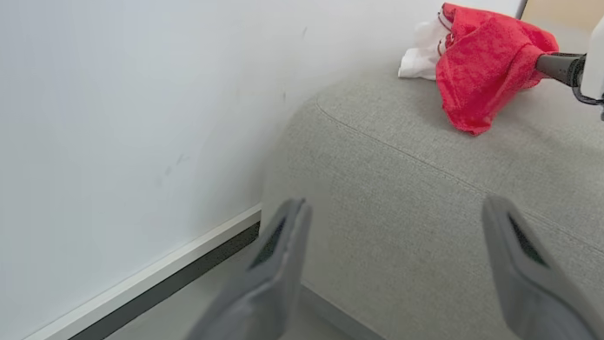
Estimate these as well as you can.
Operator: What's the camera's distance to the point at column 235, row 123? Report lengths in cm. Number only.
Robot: 61.3
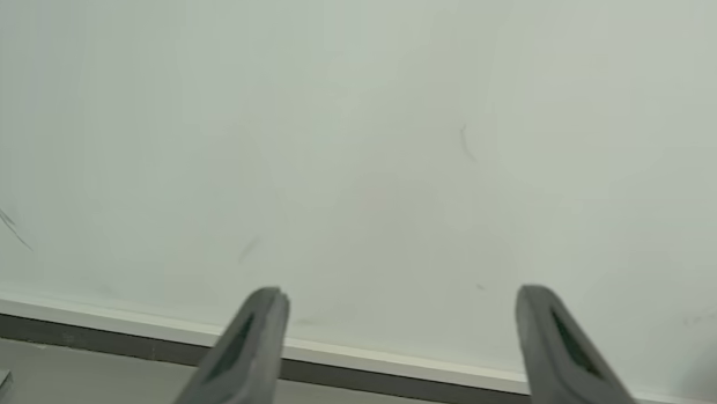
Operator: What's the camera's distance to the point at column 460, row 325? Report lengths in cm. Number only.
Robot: 70.4
